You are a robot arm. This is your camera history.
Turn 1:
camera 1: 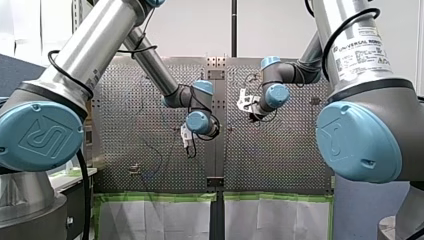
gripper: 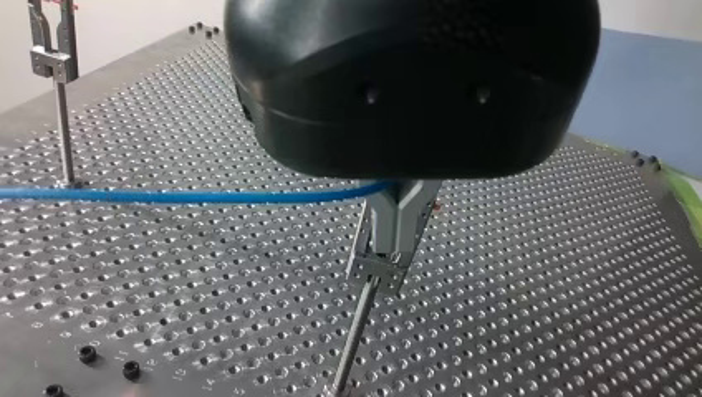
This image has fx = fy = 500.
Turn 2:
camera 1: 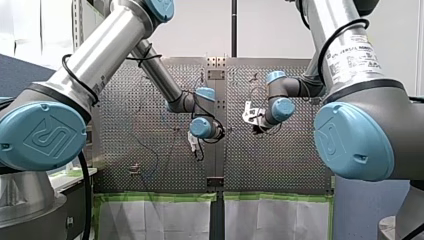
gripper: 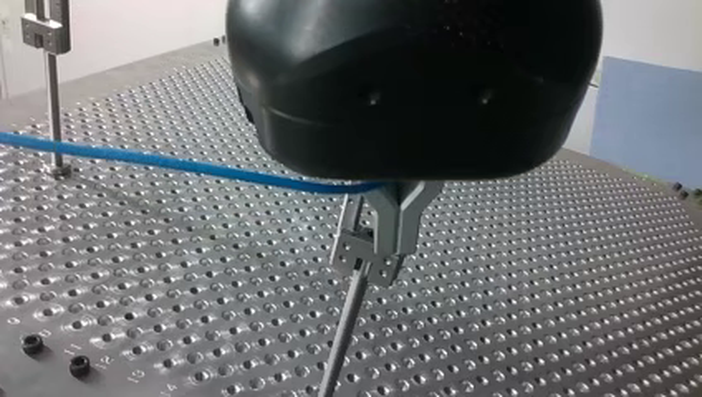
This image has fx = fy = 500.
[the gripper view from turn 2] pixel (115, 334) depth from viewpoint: 297 millimeters
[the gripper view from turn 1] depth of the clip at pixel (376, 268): 266 millimeters
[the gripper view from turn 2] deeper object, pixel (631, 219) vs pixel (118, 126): pixel (631, 219)
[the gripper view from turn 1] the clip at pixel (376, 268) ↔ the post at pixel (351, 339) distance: 65 millimeters
